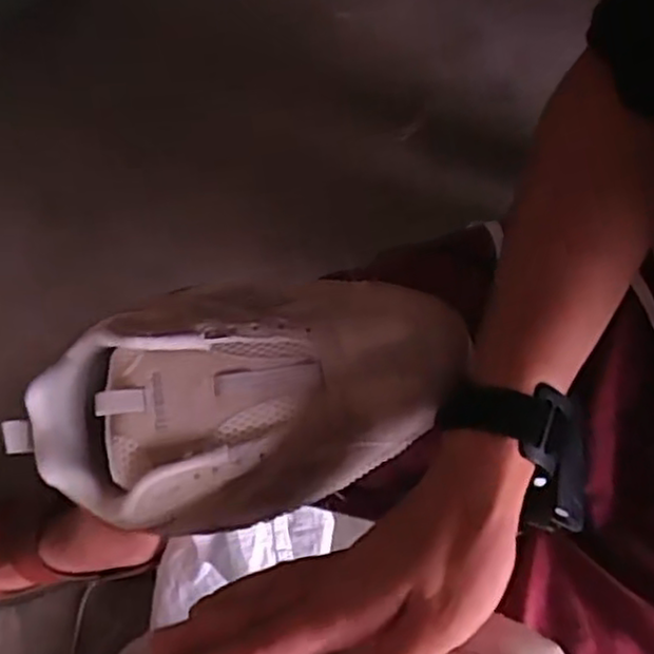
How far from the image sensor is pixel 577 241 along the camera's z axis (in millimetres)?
384

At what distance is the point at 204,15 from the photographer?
3.823 ft

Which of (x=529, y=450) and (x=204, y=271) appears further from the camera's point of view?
(x=204, y=271)

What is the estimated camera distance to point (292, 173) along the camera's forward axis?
99.6 cm

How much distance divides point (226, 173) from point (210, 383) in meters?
0.70

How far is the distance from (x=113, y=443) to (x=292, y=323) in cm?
11.4

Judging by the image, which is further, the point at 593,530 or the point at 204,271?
the point at 204,271

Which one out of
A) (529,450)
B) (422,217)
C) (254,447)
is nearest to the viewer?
(529,450)

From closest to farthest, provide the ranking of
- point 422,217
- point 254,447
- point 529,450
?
1. point 529,450
2. point 254,447
3. point 422,217

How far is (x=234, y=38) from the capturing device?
3.664 ft

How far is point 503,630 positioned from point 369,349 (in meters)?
0.15

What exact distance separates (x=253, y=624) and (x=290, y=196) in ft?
2.34

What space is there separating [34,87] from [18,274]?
300 millimetres

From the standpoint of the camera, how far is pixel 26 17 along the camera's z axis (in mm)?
1025

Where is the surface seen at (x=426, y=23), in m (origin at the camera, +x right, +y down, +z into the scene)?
(0.172, -0.526, 1.204)

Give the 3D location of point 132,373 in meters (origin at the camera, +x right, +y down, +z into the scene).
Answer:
(-0.104, 0.024, 0.391)

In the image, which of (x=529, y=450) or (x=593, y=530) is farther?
(x=593, y=530)

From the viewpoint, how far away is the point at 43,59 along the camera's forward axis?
1.07 meters

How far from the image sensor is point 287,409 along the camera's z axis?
39.5 centimetres

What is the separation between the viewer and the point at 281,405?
39.4 centimetres

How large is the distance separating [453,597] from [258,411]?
0.14m

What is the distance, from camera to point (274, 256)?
95.6 cm

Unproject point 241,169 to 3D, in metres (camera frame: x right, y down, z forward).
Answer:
(-0.124, -0.229, 1.020)
